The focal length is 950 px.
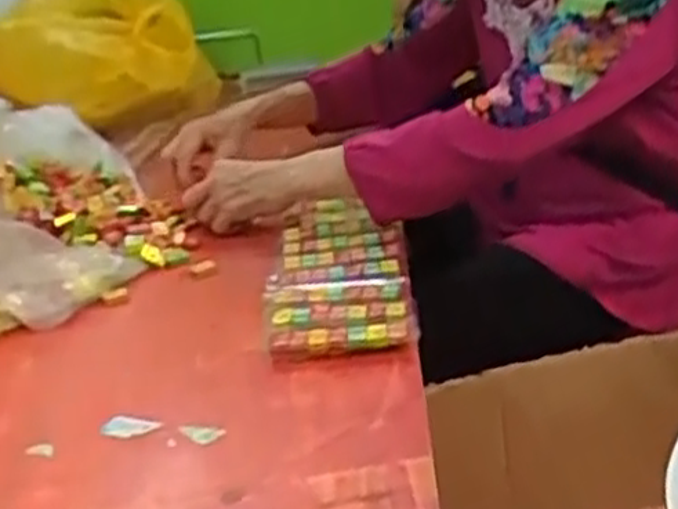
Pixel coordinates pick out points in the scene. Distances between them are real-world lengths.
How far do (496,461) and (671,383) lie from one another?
0.242m

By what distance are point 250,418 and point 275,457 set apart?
0.063 metres

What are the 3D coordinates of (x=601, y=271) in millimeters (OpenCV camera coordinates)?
(355, 23, 1277)

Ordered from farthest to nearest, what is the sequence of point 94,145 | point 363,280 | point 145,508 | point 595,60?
point 94,145 → point 595,60 → point 363,280 → point 145,508

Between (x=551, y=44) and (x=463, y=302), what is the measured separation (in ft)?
1.203

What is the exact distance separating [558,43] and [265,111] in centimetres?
41.7

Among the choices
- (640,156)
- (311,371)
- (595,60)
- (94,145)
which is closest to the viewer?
(311,371)

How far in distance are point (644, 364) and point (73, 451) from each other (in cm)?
70.3

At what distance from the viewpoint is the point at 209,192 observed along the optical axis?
1040 millimetres

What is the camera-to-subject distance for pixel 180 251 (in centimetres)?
101.0

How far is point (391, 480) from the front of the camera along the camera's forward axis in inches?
25.23

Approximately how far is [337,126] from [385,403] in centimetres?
73.5

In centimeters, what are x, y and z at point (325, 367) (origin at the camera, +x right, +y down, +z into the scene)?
(-1.1, 9.4, 79.0)

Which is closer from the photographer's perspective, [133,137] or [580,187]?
[580,187]

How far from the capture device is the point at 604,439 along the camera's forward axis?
1.136 m

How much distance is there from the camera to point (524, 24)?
1199 millimetres

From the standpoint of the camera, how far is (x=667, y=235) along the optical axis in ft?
3.999

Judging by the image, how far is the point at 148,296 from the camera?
936 mm

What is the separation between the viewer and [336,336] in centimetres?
80.8

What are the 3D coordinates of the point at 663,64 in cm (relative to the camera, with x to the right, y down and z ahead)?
(36.0, -21.1, 104.7)

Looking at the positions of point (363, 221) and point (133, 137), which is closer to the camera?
point (363, 221)

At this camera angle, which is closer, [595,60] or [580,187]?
[595,60]

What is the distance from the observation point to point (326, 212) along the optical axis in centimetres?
103.3
